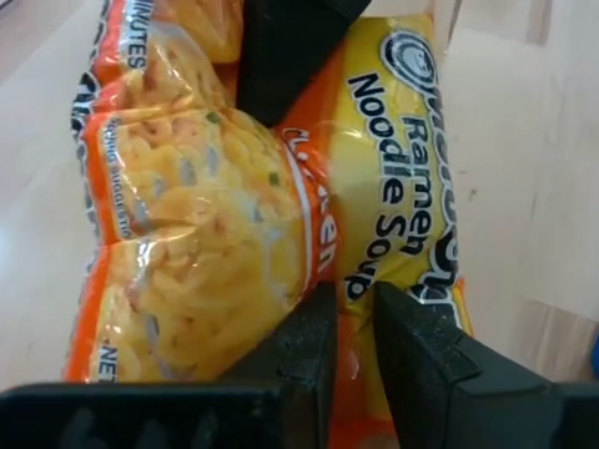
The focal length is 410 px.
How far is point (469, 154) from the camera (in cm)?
15.8
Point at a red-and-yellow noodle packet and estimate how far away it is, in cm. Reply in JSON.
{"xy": [243, 211], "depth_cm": 7.9}
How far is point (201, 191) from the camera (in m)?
0.078
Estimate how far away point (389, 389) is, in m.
0.089
